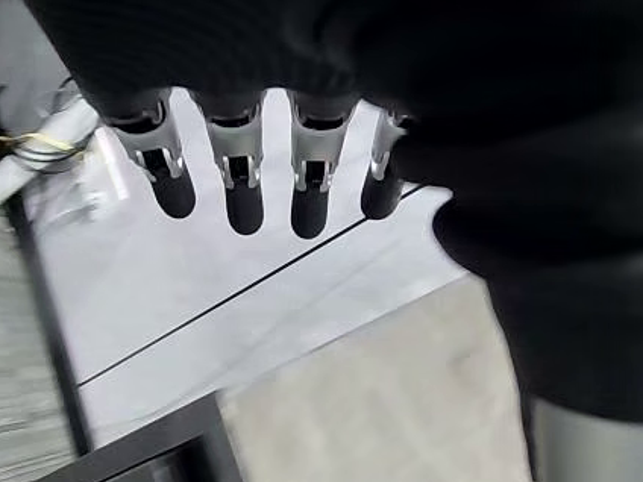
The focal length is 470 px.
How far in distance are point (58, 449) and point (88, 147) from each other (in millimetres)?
533

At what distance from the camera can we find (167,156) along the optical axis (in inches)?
5.80

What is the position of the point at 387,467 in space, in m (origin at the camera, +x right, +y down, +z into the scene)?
(0.027, 0.092, 0.186)

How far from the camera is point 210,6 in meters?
0.07

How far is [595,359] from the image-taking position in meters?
0.06

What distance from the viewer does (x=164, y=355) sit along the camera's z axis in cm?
73.2

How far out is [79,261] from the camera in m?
0.82

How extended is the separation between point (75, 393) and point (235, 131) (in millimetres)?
800

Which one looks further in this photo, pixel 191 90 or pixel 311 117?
pixel 311 117

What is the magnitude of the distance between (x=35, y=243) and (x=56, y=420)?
1.078ft

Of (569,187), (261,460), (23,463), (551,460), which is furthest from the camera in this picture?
(23,463)

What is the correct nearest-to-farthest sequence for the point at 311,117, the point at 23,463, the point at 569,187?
the point at 569,187, the point at 311,117, the point at 23,463

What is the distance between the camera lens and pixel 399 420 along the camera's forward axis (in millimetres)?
188

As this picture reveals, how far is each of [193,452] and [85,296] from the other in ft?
2.23

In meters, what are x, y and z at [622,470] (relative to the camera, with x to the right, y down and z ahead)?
(0.042, 0.032, 0.066)

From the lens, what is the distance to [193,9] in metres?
0.07

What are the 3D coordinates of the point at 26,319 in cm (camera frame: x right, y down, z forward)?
(-54.0, 14.3, 82.1)

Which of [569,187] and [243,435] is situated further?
[243,435]

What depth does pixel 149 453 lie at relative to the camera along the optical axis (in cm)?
22.7

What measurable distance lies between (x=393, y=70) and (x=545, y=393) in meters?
0.05

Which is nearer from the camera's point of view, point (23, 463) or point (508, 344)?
point (508, 344)

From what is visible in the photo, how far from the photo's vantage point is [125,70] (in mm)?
84
